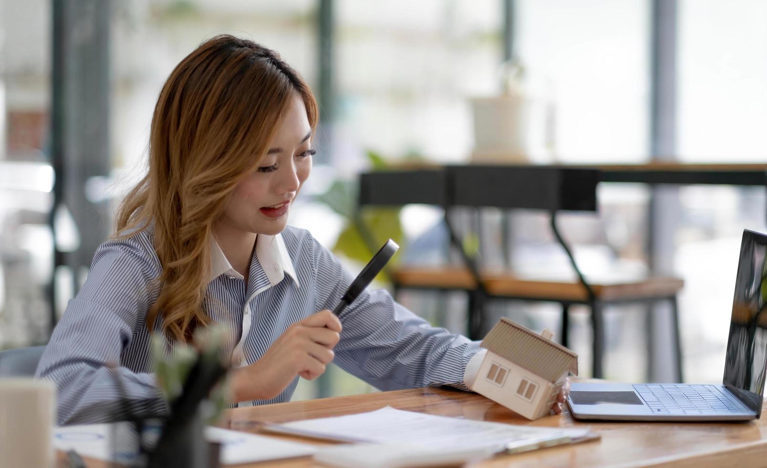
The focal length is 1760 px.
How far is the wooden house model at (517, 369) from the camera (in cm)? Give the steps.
Opposite edges: (480, 343), (564, 386)
Real size ~ 9.9 cm
Apparent size = sqrt((564 - 480)**2 + (386 - 343)**2) = 94 px
Depth = focal length * real size / apparent size = 1760 * 9.9 / 94 = 185.4 cm
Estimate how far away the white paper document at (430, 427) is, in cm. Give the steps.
Opposite edges: (296, 421), (590, 437)
Real size ~ 28.9 cm
Apparent size = sqrt((590 - 296)**2 + (437 - 421)**2) = 294 px
Depth = focal length * real size / apparent size = 1760 * 28.9 / 294 = 173.0 cm
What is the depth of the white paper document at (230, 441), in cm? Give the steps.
Opposite edges: (53, 439), (316, 449)
Real size ~ 25.0 cm
Apparent size = sqrt((316 - 53)**2 + (449 - 439)**2) = 263 px
Depth = focal length * real size / apparent size = 1760 * 25.0 / 263 = 167.3 cm
